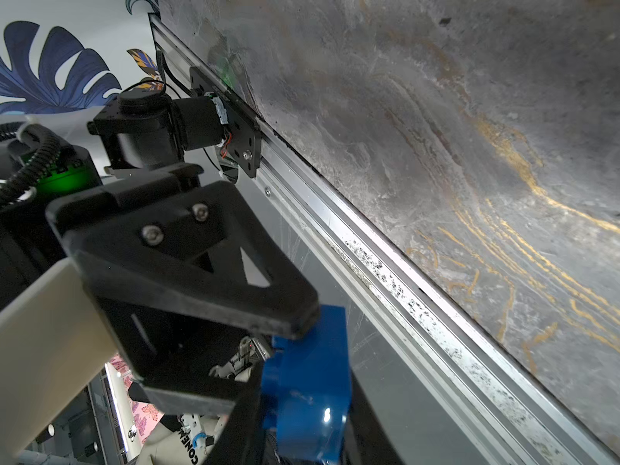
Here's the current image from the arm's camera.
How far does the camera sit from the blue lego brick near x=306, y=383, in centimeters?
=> 7.3 centimeters
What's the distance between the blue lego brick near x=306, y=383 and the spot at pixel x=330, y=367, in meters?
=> 0.008 meters
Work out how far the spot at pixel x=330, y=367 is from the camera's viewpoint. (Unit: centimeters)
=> 7.6 centimeters
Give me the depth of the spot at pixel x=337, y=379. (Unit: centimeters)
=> 7.4 centimeters
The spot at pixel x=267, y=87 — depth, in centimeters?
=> 27.4 centimeters
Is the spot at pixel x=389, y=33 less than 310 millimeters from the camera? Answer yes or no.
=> yes
